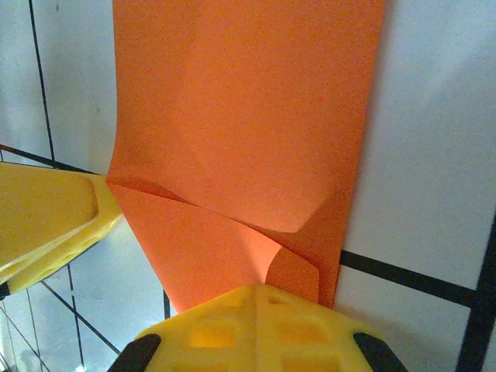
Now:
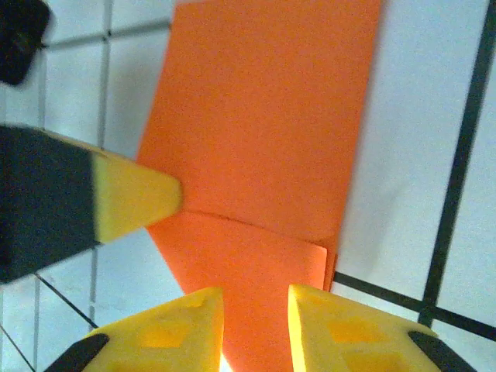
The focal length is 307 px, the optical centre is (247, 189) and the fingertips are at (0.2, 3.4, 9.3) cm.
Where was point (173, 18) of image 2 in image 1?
out of view
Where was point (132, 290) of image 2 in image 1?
[105, 278]
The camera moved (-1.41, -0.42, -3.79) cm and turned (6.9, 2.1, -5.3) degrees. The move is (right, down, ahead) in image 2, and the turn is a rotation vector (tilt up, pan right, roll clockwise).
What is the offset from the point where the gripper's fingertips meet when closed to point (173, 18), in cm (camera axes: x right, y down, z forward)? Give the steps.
In image 1: out of view, so can't triangulate
Depth by eye ≈ 15.5 cm
Right of the camera = (x - centre x) × depth / focal length = (173 - 247) × 15.5 / 307 = -3.7 cm
Down from the camera = (y - centre y) × depth / focal length = (18 - 189) × 15.5 / 307 = -8.6 cm
Offset = (right, down, depth) - fingertips = (-3.7, -8.6, 15.5) - (0.2, 3.4, 9.3) = (-3.9, -12.0, 6.2) cm
Would closing now pinch that exact spot? no
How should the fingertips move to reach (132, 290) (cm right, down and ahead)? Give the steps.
In image 1: (105, 278)
Lens distortion: small
Corrected for the turn = (105, 278) rotated by (-6.9, -2.1, 5.3) degrees = (75, 307)
Shift in x = 75 - 132 = -57 px
Pixels from centre = 75 - 247 = -172 px
Depth = (focal length × move right - pixels from centre × move ahead) / shift = (307 × (-1.41) - (-172) × (-3.79)) / (-57) = (-432.87 - 651.88) / (-57) = -1084.75 / (-57) = 19.0 cm
Right of the camera = (x - centre x) × depth / focal length = (132 - 247) × 19.0 / 307 = -7.1 cm
Down from the camera = (y - centre y) × depth / focal length = (290 - 189) × 19.0 / 307 = 6.3 cm
Offset = (right, down, depth) - fingertips = (-7.1, 6.3, 19.0) - (0.2, 3.4, 9.3) = (-7.3, 2.9, 9.7) cm
Would closing now pinch that exact spot? no
